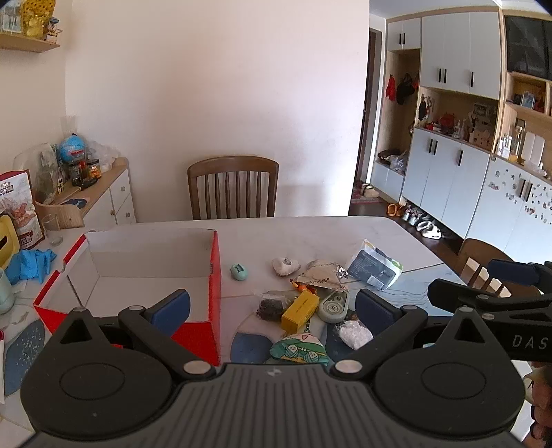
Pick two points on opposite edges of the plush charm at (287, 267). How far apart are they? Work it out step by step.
True span ≈ 5.7 cm
Edges: (273, 267), (300, 267)
Span in the image = 300 − 273 = 27 px
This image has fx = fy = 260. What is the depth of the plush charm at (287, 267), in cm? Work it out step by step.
Distance = focal length × true span / span in the image = 260 × 5.7 / 27 = 54.9 cm
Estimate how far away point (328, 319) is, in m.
0.41
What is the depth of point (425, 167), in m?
2.20
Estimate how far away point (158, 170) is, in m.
1.21
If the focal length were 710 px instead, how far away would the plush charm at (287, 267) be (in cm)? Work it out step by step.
Distance = focal length × true span / span in the image = 710 × 5.7 / 27 = 149.9 cm
